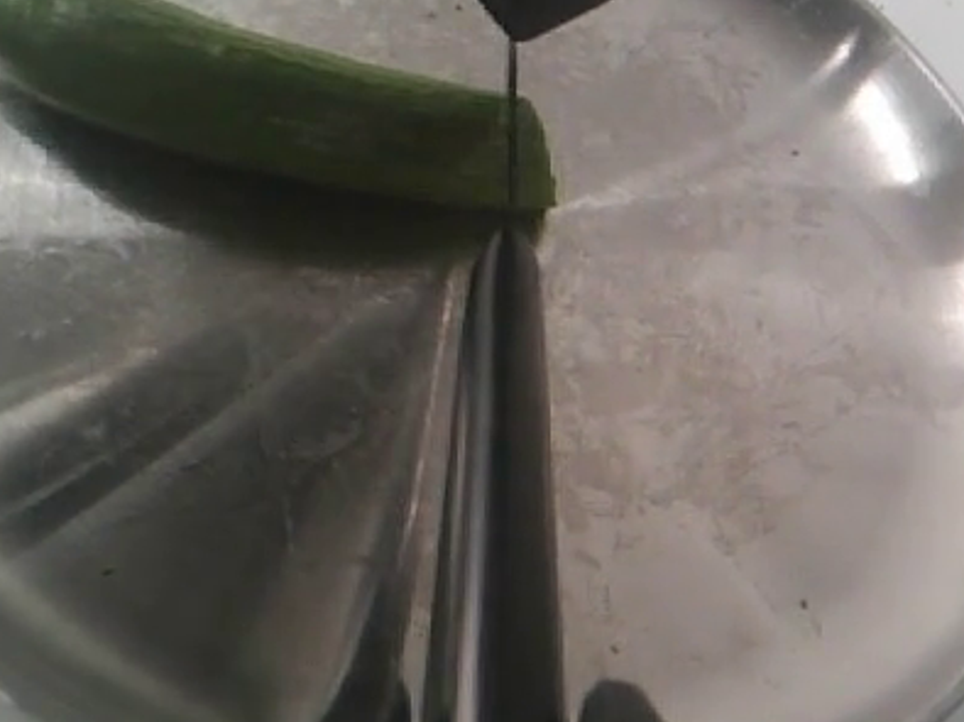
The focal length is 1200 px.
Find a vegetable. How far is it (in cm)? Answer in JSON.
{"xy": [243, 91], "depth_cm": 22.4}
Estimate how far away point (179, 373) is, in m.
0.21
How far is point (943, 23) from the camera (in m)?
0.34
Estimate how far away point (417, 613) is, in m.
0.20
